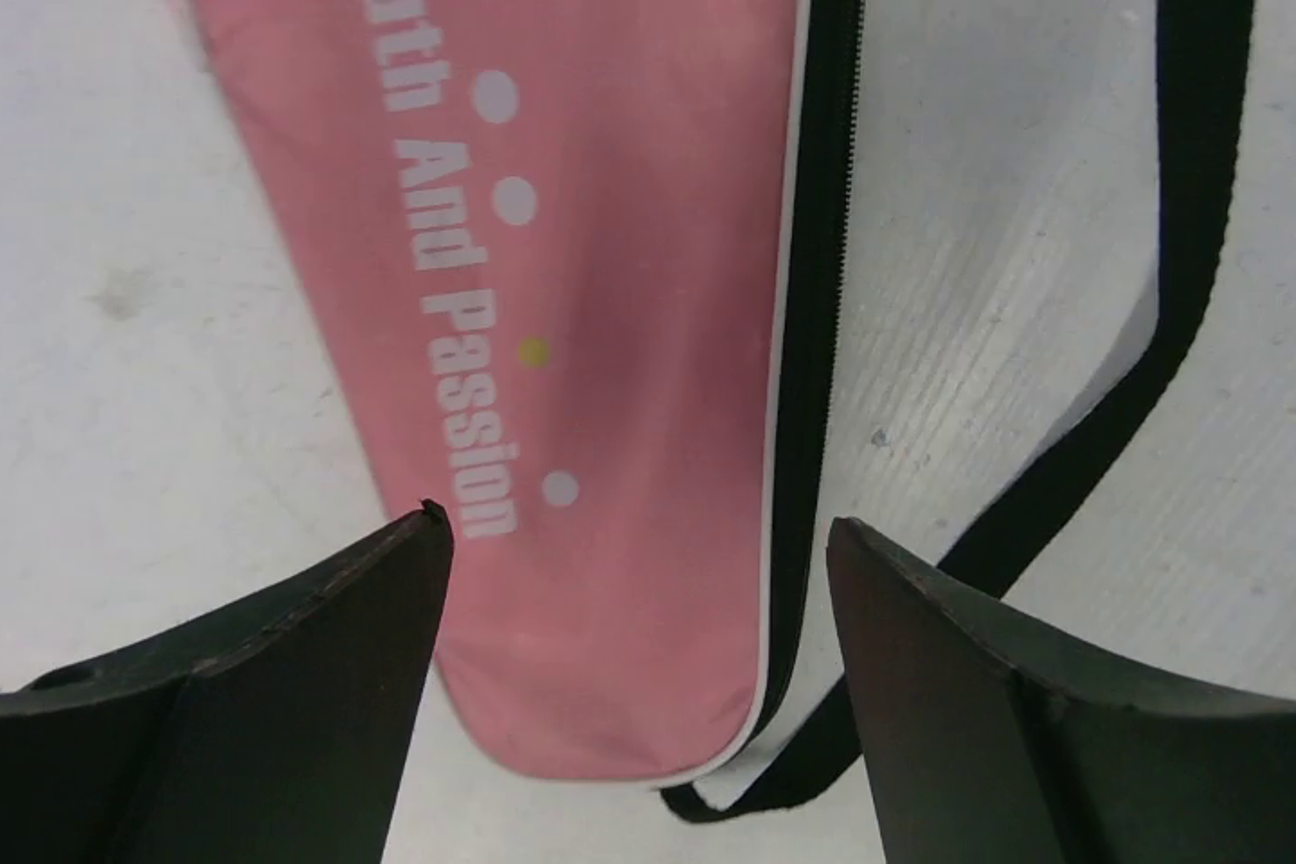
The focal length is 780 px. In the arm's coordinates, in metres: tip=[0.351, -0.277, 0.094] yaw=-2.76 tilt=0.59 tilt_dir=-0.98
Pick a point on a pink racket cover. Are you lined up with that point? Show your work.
Pink racket cover: pixel (623, 360)
Spot straight below the gripper: (674, 435)
Error right in the picture ≈ -0.014 m
Error up in the picture ≈ 0.020 m
Picture right, in the arm's axes = (cos(yaw), sin(yaw)) = (cos(-2.76), sin(-2.76)) = (-0.928, -0.372)
Picture up, in the arm's axes = (-sin(yaw), cos(yaw)) = (0.372, -0.928)
Move = error right × picture right + error up × picture up = -0.014 × (-0.928, -0.372) + 0.020 × (0.372, -0.928) = (0.020, -0.013) m
New position = tip + move = (0.351, -0.277) + (0.020, -0.013) = (0.371, -0.290) m
Distance to move = √(0.020² + (-0.013)²) = 0.024 m
Lined up (within 0.02 m)? 0.024 ≥ 0.02, so no
